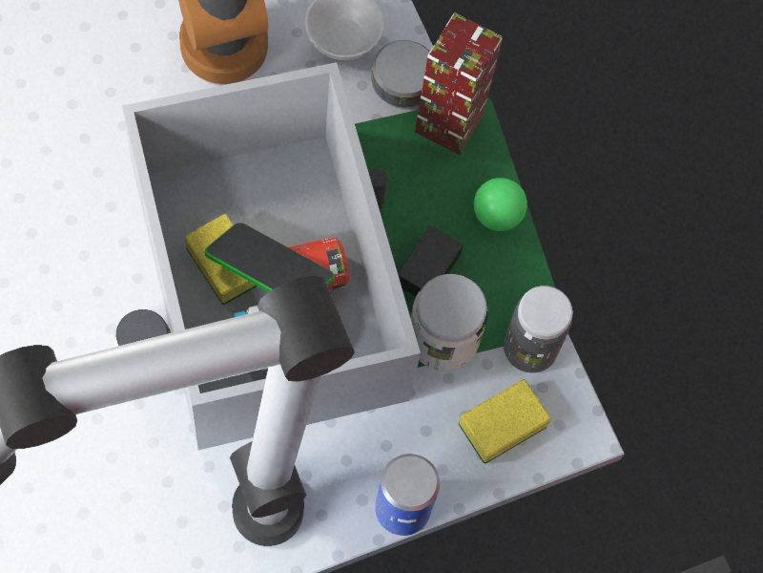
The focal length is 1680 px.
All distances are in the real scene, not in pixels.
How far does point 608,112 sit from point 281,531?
1.417m

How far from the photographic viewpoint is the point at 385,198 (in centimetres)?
213.0

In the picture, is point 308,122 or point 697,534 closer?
point 308,122

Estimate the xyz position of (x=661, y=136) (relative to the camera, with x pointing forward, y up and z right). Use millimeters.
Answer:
(3080, 276, 514)

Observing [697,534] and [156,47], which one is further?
[697,534]

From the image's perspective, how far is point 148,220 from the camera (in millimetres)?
1934

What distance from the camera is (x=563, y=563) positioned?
9.078 ft

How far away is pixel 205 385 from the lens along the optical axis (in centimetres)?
202.0

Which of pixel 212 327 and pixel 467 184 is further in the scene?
pixel 467 184

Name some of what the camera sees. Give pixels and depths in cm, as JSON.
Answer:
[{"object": "can", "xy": [400, 73], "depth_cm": 216.1}, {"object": "ball", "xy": [500, 204], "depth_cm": 206.6}]

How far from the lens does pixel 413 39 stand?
7.288ft

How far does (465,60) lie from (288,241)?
0.322m

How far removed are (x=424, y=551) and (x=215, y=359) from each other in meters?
1.404

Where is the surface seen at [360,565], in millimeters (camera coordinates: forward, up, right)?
(2745, -457, -35)

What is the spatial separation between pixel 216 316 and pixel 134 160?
218 mm

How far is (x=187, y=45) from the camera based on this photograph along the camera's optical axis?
7.078ft

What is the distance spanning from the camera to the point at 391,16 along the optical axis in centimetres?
223.3

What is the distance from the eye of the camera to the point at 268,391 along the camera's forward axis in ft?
5.098
